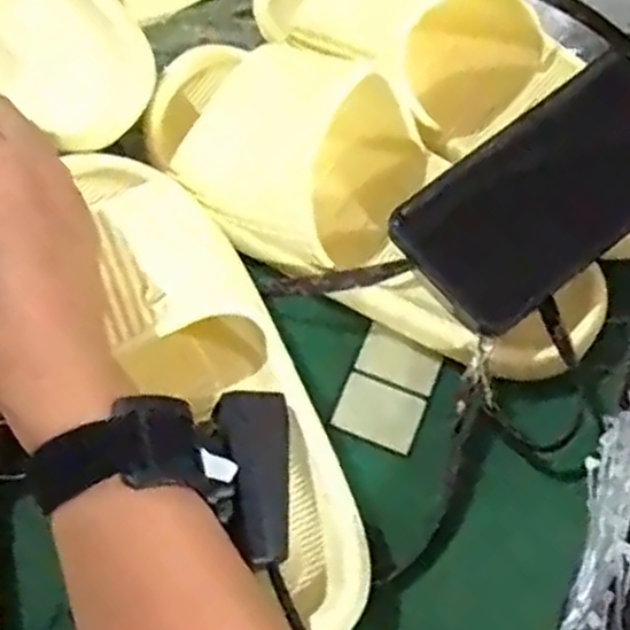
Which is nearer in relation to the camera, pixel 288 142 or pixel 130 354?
pixel 130 354

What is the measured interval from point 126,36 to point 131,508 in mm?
232

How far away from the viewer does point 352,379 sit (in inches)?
16.52

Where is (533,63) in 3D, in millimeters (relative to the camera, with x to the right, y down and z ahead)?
(119, -138, 473)

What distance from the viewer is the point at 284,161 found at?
1.367 ft

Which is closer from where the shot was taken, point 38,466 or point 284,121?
point 38,466

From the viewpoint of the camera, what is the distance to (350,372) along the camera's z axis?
42.1 cm

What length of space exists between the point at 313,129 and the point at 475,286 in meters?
0.109

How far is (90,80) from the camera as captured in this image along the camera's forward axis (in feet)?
1.357

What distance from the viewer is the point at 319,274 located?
1.359ft

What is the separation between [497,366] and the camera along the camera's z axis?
40.0 centimetres

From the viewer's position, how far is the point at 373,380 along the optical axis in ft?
1.384

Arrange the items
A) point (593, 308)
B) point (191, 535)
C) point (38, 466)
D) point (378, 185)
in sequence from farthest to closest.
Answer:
point (378, 185)
point (593, 308)
point (38, 466)
point (191, 535)

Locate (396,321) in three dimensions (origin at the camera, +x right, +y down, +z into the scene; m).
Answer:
(0.039, 0.003, 0.412)

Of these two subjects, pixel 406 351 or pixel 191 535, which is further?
pixel 406 351

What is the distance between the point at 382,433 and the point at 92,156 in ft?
0.658

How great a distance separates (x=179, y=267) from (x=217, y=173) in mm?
52

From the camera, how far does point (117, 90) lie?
42.2cm

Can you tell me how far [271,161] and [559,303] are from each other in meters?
0.152

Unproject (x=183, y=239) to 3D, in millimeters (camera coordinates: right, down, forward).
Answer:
(-67, -38, 432)

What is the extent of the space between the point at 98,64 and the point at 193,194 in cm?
7.7

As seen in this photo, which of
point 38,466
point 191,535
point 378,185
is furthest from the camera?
point 378,185

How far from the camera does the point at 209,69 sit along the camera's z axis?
1.564ft
